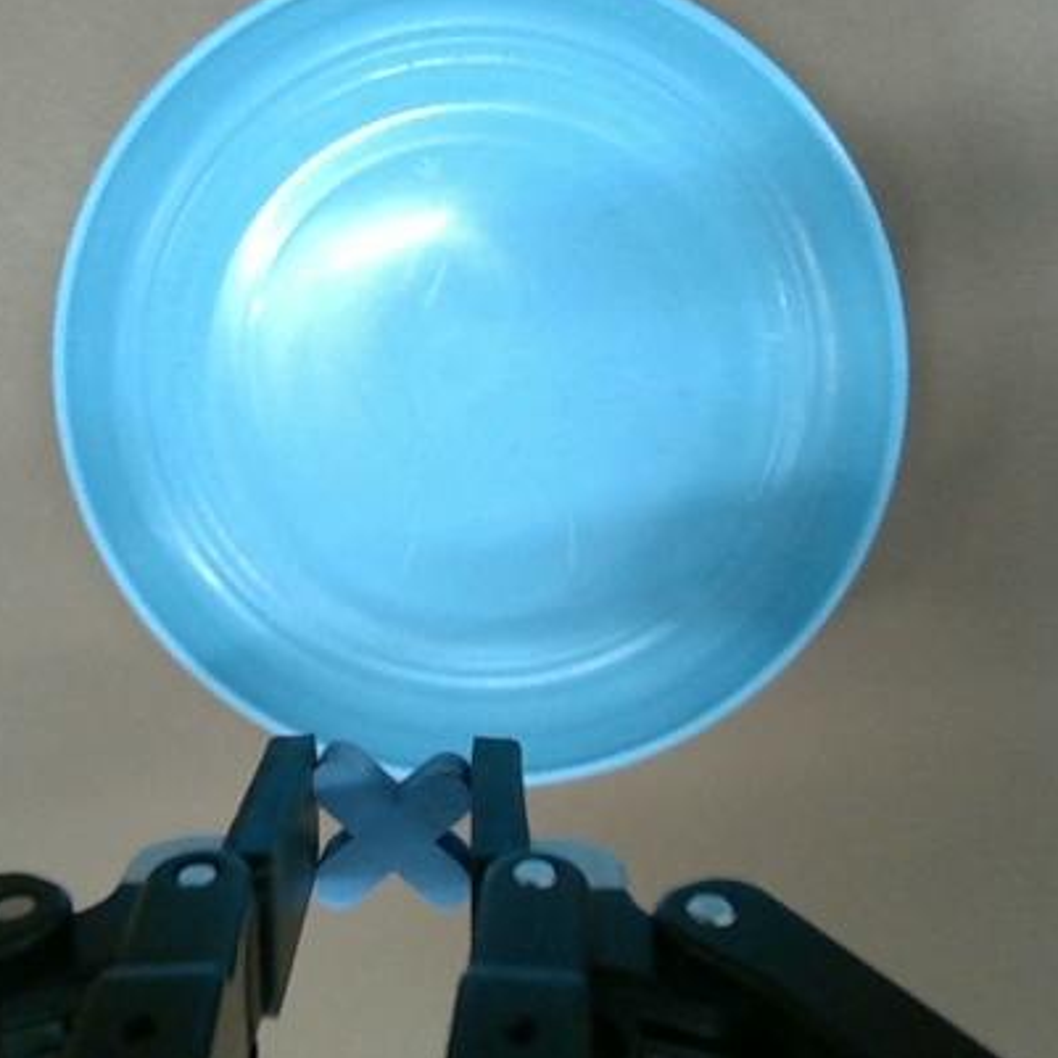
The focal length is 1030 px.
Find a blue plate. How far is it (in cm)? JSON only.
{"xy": [484, 360], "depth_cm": 25.9}
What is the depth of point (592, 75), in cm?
23.5
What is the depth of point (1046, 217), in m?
0.240
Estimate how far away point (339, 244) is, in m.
0.256
